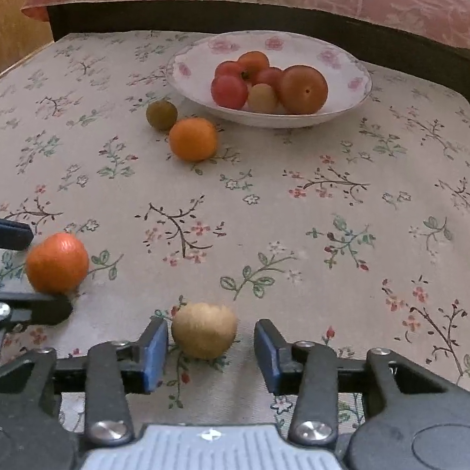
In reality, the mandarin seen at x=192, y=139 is 3.5 cm wide.
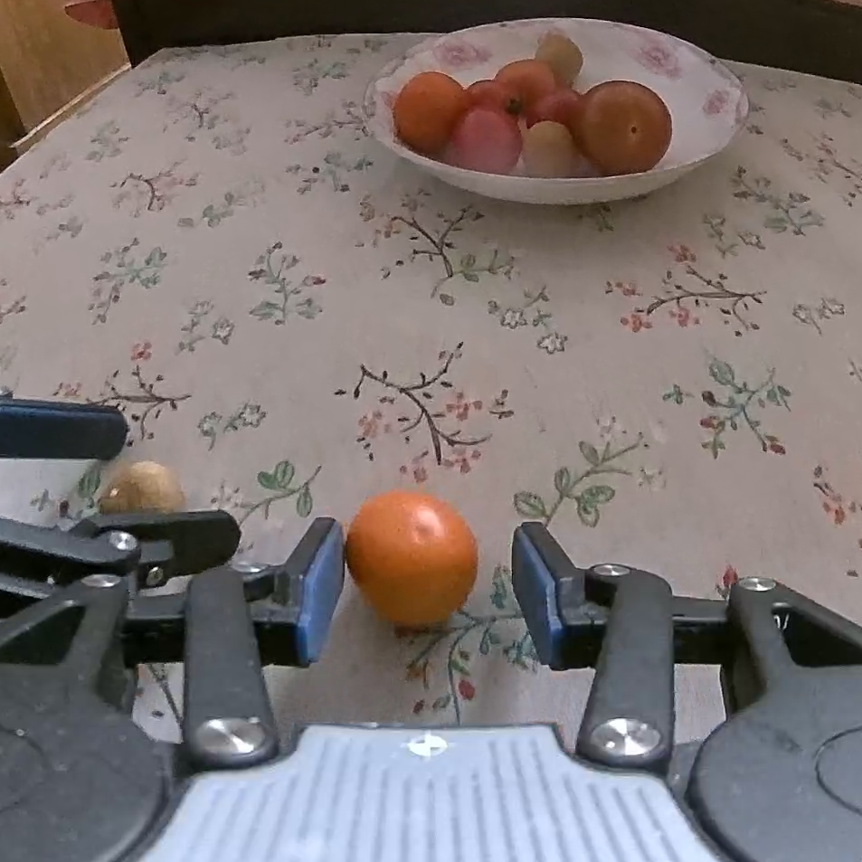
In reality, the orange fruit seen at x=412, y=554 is 2.7 cm wide.
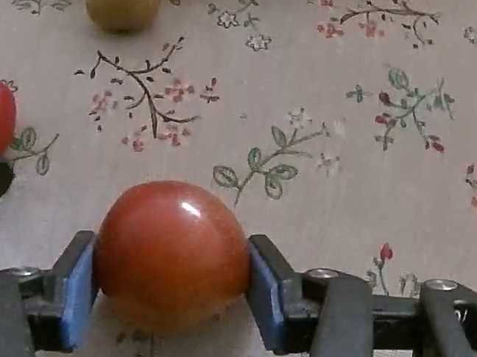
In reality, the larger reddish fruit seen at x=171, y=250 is 3.8 cm wide.
